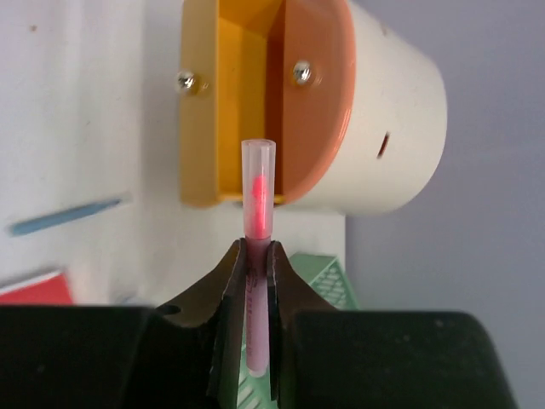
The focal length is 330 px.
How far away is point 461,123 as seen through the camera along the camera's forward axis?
0.478 metres

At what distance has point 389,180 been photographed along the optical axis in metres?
0.348

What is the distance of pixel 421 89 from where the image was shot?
33.9cm

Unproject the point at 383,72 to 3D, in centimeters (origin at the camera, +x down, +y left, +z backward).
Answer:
(-12.3, -9.9, -29.6)

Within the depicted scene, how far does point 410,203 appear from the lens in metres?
0.535

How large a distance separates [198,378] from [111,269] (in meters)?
0.365

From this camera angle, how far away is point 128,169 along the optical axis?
0.398 meters

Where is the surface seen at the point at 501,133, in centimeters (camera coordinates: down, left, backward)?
(-10.0, -30.2, -43.5)

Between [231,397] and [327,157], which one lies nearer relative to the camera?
[231,397]

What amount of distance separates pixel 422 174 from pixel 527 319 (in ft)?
0.759

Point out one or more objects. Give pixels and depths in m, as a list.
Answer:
- pink highlighter pen [258,196]: 0.134 m
- open drawer [238,102]: 0.376 m

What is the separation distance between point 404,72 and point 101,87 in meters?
0.334

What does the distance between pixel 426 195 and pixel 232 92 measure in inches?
13.22

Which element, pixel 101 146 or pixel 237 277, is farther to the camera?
pixel 101 146

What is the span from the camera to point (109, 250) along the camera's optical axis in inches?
14.98

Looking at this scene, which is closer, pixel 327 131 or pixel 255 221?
pixel 255 221

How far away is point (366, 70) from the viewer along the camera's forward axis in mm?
280

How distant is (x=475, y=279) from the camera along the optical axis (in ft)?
1.484
